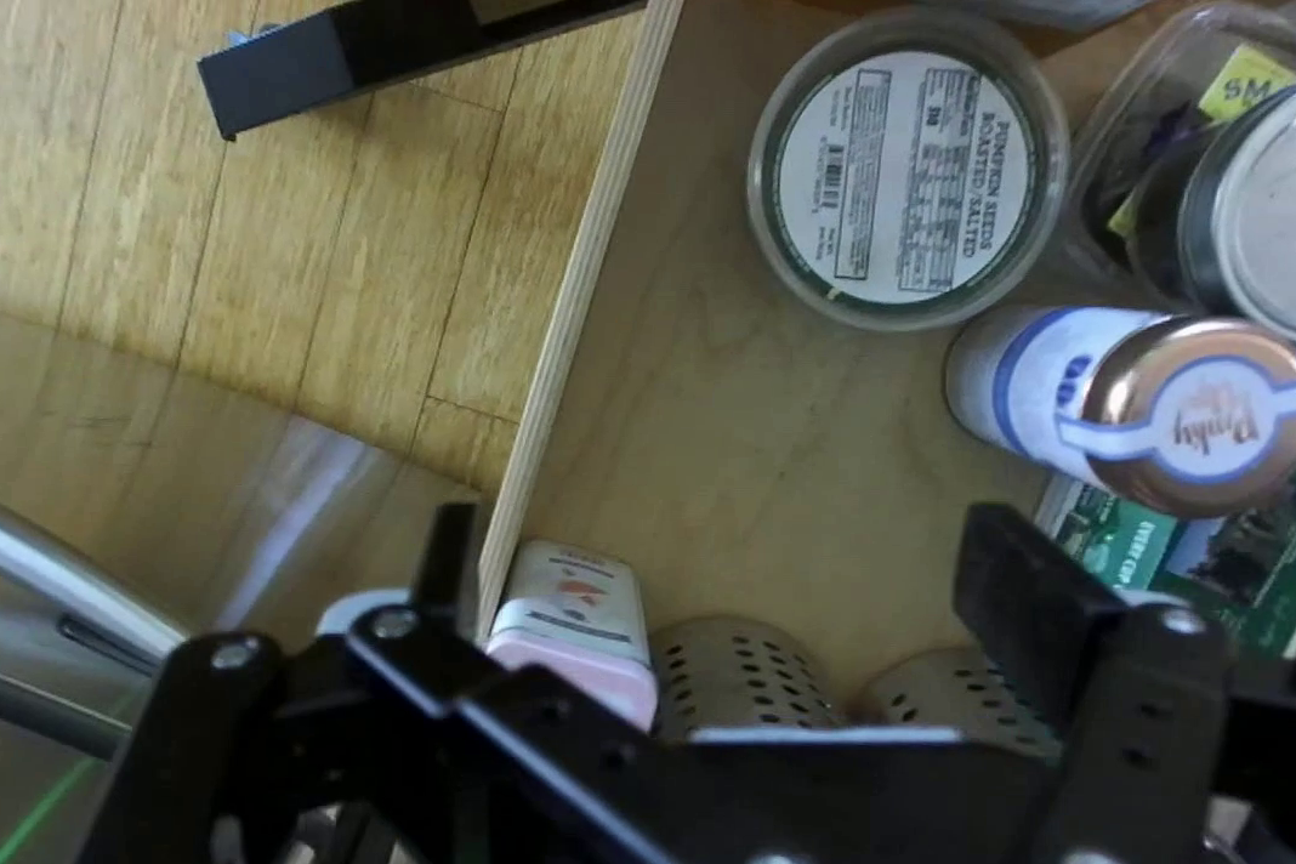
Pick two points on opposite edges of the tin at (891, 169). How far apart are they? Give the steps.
Real span: about 12.1 cm
Opposite edges: (746, 169), (1067, 169)
Span in the image = 1067 - 746 = 321 px
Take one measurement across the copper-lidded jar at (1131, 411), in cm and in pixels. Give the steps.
Real span: about 6.5 cm
Opposite edges: (1123, 496), (1142, 309)
Span in the image = sqrt((1142 - 1123)^2 + (496 - 309)^2) = 188 px
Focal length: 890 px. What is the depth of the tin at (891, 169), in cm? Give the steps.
Distance = focal length * real span / span in the image = 890 * 12.1 / 321 = 33.5 cm
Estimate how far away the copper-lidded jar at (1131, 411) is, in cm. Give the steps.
Distance = focal length * real span / span in the image = 890 * 6.5 / 188 = 30.8 cm
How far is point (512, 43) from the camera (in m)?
0.789
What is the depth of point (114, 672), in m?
0.417
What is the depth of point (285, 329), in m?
1.003
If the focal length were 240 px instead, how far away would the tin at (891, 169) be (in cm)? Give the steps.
Distance = focal length * real span / span in the image = 240 * 12.1 / 321 = 9.0 cm
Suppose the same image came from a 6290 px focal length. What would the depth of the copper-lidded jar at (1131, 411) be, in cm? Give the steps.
Distance = focal length * real span / span in the image = 6290 * 6.5 / 188 = 217.5 cm
